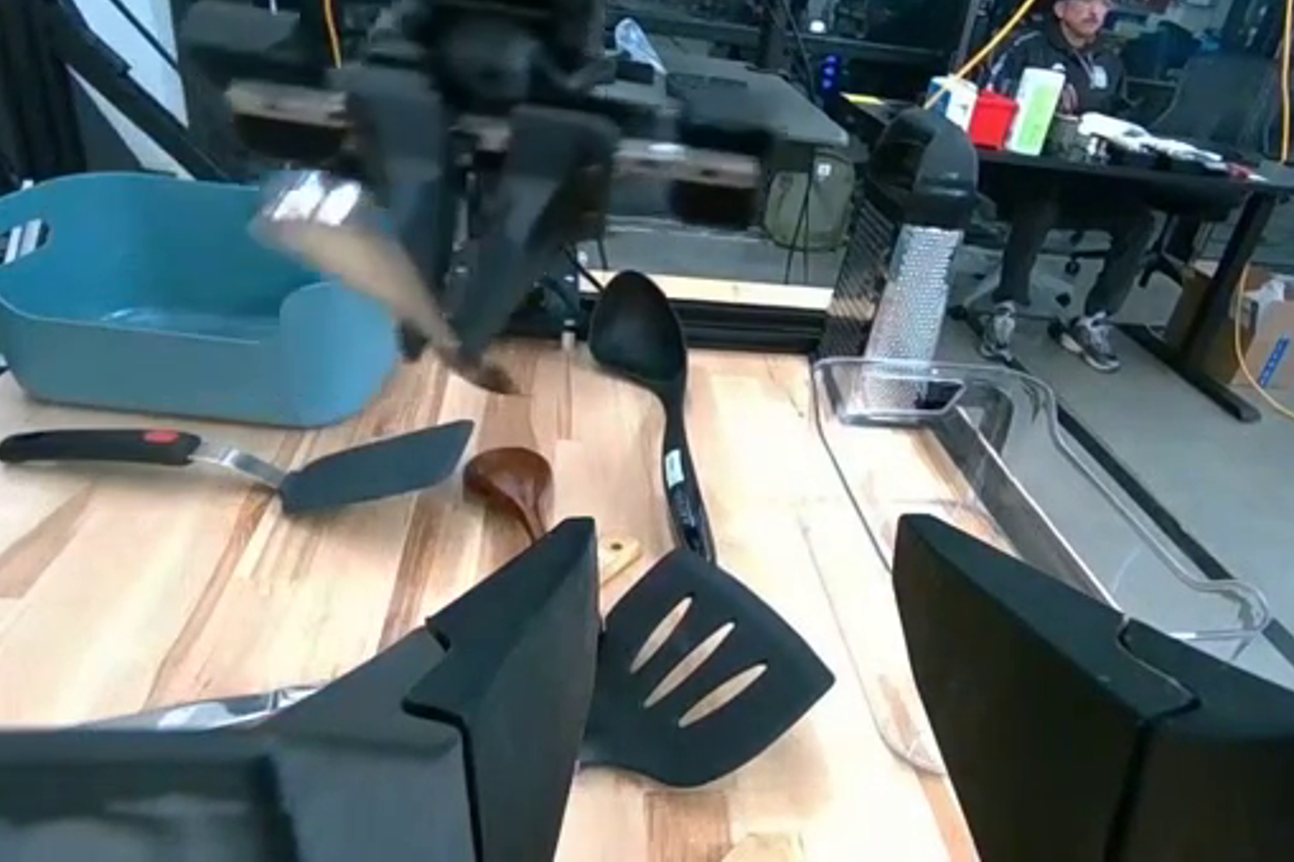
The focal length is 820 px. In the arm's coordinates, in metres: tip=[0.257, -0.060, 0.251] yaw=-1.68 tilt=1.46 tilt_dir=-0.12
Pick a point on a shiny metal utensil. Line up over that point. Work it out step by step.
Shiny metal utensil: pixel (369, 263)
Going straight down, the gripper lands: below the image
Error right in the image ≈ -0.088 m
Error up in the image ≈ 0.108 m
Image right, in the arm's axes = (cos(yaw), sin(yaw)) = (cos(-1.68), sin(-1.68)) = (-0.109, -0.994)
Image up, in the arm's axes = (-sin(yaw), cos(yaw)) = (0.994, -0.109)
Move = error right * image right + error up * image up = -0.088 * (-0.109, -0.994) + 0.108 * (0.994, -0.109) = (0.117, 0.076) m
Target = tip + move = (0.257, -0.060) + (0.117, 0.076) = (0.374, 0.016) m
Distance to move = sqrt(0.117^2 + 0.076^2) = 0.140 m
Lined up to begin with (within 0.02 m)? 0.140 >= 0.02, so no
